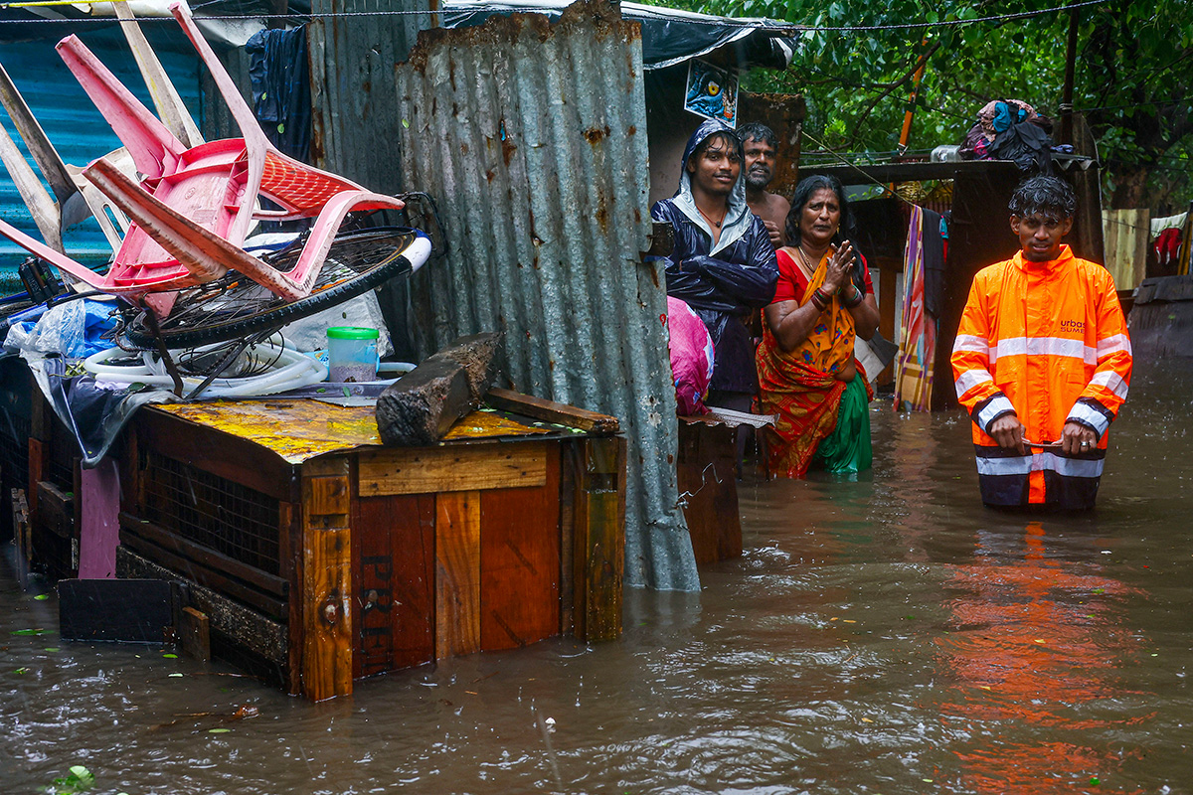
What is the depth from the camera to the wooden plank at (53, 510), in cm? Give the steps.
Opposite edges: (54, 484), (55, 534)
True size across the view ≈ 20.1 cm
Size in the image = √((55 − 54)² + (534 − 484)²) = 50 px
Focal length ≈ 1040 px
Depth = focal length × true size ÷ size in the image = 1040 × 20.1 ÷ 50 = 418.1 cm
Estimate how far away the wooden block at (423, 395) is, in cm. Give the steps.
Opposite edges: (375, 406), (471, 406)
True size across the view ≈ 26.6 cm
Size in the image = 471 − 375 = 96 px
Depth = focal length × true size ÷ size in the image = 1040 × 26.6 ÷ 96 = 288.2 cm
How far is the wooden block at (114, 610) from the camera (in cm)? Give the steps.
Opposite edges: (59, 610), (171, 610)
True size across the view ≈ 36.8 cm
Size in the image = 171 − 59 = 112 px
Depth = focal length × true size ÷ size in the image = 1040 × 36.8 ÷ 112 = 341.7 cm
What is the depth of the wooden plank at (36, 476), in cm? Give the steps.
Opposite edges: (35, 438), (34, 512)
True size across the view ≈ 32.0 cm
Size in the image = √((35 − 34)² + (512 − 438)²) = 74 px
Depth = focal length × true size ÷ size in the image = 1040 × 32.0 ÷ 74 = 449.7 cm
